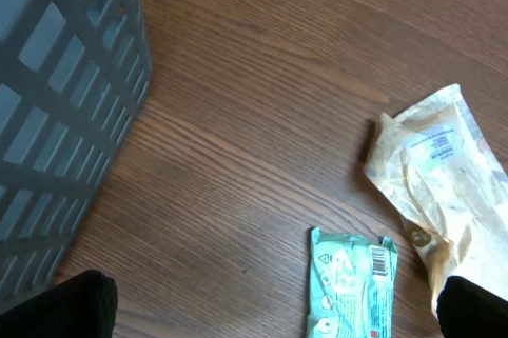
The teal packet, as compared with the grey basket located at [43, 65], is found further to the right in the image.
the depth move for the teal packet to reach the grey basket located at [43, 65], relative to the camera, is closer
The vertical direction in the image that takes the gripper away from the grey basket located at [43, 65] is down.
